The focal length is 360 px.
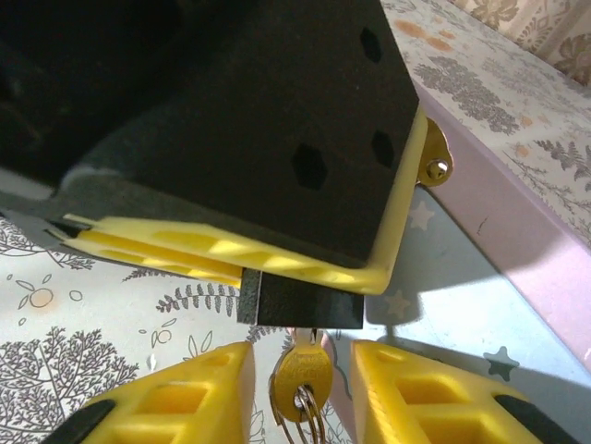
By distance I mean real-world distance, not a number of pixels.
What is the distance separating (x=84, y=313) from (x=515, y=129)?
0.384 metres

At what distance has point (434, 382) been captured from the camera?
0.234 ft

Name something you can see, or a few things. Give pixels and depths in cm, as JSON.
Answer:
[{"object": "brass key", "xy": [300, 374], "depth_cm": 9.0}, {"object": "padlock", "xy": [300, 301], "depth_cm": 7.5}]

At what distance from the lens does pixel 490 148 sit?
0.319 meters

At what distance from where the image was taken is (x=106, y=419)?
0.199 feet

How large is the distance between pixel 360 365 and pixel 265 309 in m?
0.024

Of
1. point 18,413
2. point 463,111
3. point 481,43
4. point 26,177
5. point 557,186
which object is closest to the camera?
point 26,177

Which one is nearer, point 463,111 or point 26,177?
point 26,177

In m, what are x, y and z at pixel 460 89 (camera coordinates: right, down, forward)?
(0.169, -0.138, 0.373)

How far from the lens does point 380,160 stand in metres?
0.055

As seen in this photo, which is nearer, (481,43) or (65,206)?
(65,206)

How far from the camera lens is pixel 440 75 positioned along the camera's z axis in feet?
1.250

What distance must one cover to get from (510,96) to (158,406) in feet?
1.470

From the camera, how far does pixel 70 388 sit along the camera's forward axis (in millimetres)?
143

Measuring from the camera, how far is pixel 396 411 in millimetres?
60

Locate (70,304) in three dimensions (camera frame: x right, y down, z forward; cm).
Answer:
(-10.3, 3.8, 16.2)

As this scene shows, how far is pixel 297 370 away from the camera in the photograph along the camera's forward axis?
0.090 meters

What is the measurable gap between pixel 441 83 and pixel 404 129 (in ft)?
1.179
